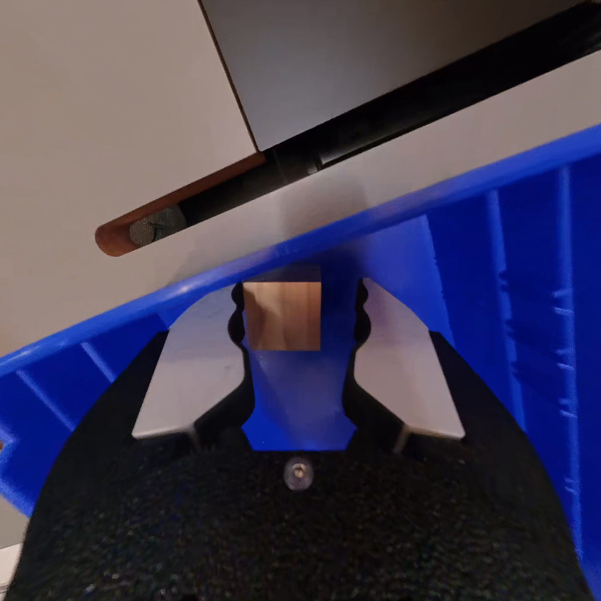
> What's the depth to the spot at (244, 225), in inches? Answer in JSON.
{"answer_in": 6.1}
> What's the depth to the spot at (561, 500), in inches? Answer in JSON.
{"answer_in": 4.8}
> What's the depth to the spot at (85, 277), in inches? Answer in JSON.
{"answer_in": 6.7}
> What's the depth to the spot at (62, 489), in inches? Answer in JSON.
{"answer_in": 2.0}
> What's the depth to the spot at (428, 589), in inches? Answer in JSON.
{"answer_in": 1.4}
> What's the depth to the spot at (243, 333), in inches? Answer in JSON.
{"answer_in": 4.2}
